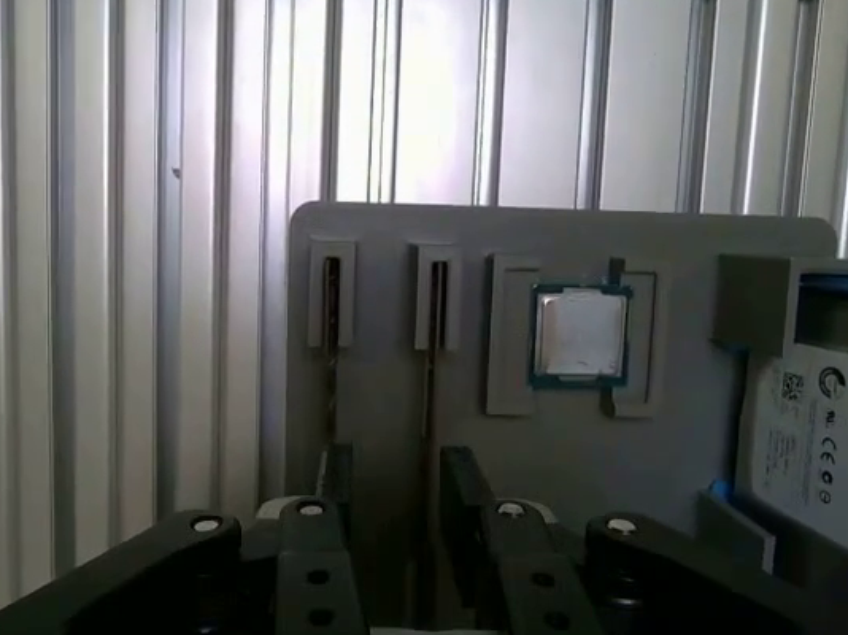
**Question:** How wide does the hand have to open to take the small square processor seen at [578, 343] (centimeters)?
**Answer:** 3.3 centimeters.

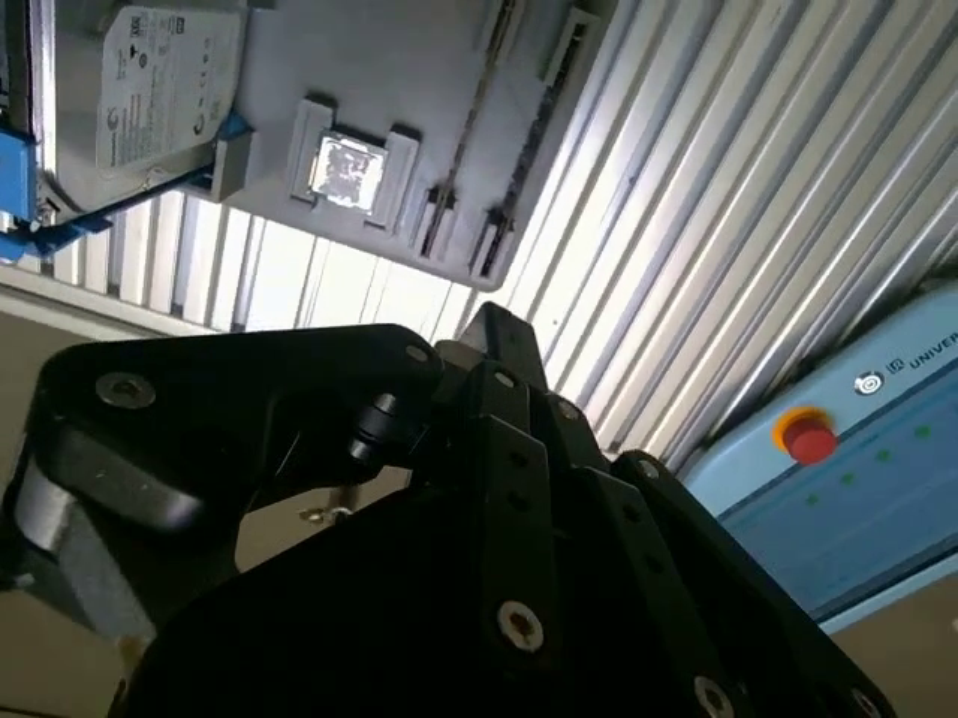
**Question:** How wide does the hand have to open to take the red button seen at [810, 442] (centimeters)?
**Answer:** 2.7 centimeters.

